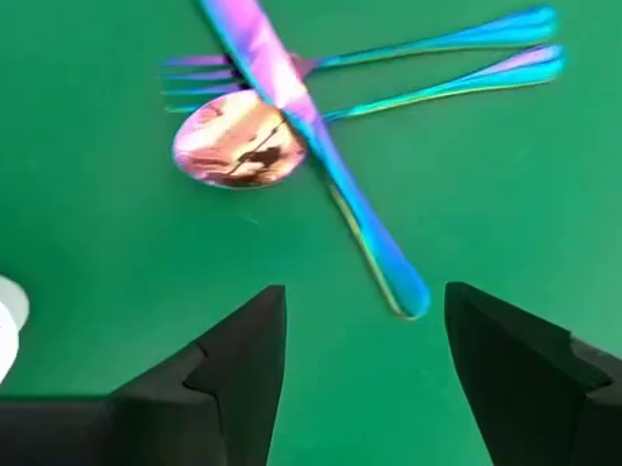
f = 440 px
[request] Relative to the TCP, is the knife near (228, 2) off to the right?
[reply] no
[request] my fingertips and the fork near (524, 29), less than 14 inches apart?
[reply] yes
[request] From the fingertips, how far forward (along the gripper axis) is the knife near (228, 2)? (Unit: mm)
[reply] 109 millimeters
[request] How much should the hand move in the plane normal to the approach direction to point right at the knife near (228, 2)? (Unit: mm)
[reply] 48 millimeters to the left / 78 millimeters up
